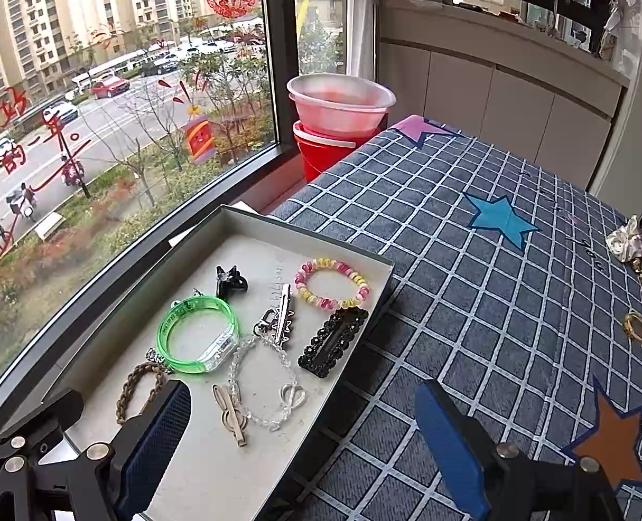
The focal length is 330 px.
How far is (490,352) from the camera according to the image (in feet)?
0.889

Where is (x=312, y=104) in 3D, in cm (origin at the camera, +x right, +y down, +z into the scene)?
(-2.2, -53.5, 102.3)

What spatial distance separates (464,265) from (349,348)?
177mm

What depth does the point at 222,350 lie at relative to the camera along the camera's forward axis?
25.5cm

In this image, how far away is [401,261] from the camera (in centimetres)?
35.2

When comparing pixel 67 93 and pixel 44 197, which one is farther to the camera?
pixel 44 197

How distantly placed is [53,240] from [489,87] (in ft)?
5.583

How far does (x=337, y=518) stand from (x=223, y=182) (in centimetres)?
115.7

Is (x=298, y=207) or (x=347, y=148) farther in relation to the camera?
(x=347, y=148)

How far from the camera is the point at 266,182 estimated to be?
1.294 m

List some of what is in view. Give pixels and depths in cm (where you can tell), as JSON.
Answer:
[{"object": "shallow grey tray", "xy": [225, 216], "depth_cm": 36.8}, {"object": "green bangle", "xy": [196, 334]}, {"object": "clear bead chain", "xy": [264, 387]}, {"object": "black hair clip", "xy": [333, 342], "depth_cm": 26.9}, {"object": "blue checked cloth", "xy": [494, 308], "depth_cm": 30.8}, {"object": "gold ring", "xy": [634, 327]}]

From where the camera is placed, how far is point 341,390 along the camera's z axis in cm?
24.9

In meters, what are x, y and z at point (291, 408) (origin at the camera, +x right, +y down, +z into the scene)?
(-0.022, 0.114, 0.232)

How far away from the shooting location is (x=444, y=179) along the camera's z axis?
0.483 meters

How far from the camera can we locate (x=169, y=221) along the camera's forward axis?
100.6cm

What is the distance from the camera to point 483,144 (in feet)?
1.995

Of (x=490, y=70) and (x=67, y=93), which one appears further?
(x=490, y=70)

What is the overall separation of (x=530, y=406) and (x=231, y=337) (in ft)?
0.917
